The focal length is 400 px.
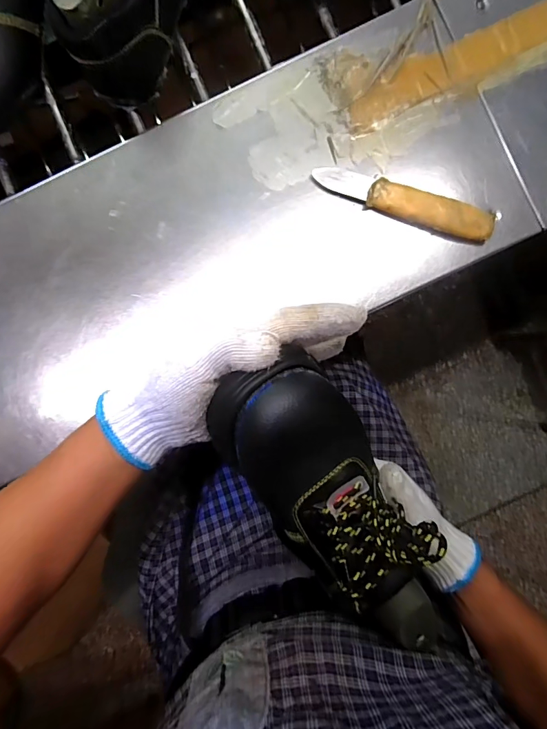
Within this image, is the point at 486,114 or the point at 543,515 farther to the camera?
the point at 543,515

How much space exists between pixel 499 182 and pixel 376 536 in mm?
325

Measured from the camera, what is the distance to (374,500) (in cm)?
28.8

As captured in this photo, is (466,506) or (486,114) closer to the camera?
(486,114)

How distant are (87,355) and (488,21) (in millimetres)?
471

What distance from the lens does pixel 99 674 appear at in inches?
42.10

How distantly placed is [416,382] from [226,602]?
822 mm

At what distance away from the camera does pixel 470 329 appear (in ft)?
3.495

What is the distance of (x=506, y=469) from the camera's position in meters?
1.069

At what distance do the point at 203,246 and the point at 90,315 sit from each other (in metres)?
0.121

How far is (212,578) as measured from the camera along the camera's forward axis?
0.443 m

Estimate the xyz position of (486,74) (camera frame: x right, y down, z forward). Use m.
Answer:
(0.190, -0.259, 0.359)

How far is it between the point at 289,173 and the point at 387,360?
0.778 metres

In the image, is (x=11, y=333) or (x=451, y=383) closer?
(x=11, y=333)

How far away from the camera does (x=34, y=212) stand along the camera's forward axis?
37.0 centimetres

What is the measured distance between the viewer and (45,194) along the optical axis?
370 millimetres

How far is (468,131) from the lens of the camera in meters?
0.362

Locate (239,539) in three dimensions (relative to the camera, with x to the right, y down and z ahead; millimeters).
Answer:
(-39, 198, 456)

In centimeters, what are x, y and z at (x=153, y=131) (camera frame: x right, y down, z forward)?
(-11.1, -21.5, 37.1)

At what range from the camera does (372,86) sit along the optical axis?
1.188 ft

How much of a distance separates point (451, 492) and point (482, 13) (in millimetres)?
1009
